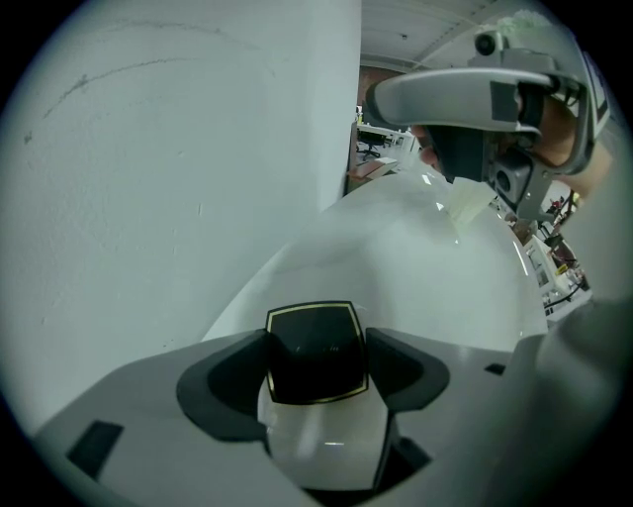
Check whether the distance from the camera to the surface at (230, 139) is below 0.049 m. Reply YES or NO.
NO
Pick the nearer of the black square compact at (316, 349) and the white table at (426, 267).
the black square compact
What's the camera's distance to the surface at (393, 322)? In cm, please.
12.1 cm
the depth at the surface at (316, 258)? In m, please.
0.152 m
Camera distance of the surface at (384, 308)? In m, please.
0.123 m
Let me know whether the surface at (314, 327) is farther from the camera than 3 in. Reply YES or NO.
YES
